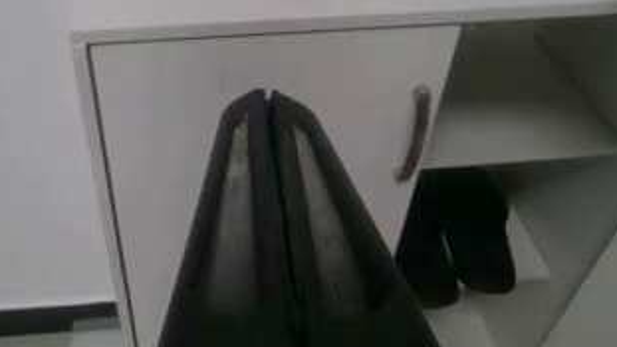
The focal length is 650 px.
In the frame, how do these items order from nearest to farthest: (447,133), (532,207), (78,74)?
(78,74), (447,133), (532,207)

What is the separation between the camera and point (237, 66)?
358mm

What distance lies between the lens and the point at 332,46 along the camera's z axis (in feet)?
1.20

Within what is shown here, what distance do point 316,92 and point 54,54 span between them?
0.34 meters

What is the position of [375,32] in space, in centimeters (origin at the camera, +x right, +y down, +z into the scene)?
(3.6, -7.9, 36.7)

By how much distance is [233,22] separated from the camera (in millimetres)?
339

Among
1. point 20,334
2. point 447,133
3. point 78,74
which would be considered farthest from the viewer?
point 20,334

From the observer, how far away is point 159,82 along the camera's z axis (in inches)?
13.81

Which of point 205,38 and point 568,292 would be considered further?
point 568,292

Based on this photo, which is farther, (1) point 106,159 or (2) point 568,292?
(2) point 568,292

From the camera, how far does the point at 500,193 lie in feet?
2.48

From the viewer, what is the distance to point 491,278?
27.66 inches

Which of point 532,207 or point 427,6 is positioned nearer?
point 427,6

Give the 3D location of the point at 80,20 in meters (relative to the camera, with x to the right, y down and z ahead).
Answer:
(-0.118, -0.080, 0.322)

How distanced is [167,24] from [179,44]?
1.3 centimetres

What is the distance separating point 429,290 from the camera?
684 millimetres

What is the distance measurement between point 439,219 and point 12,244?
0.52 m

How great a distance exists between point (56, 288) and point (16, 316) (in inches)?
3.13

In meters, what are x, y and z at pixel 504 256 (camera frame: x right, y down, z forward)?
(0.201, 0.086, 0.719)

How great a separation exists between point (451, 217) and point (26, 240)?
510mm

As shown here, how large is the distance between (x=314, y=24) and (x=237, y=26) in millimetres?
43

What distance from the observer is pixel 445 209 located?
0.74m

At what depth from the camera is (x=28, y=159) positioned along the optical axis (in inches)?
27.23
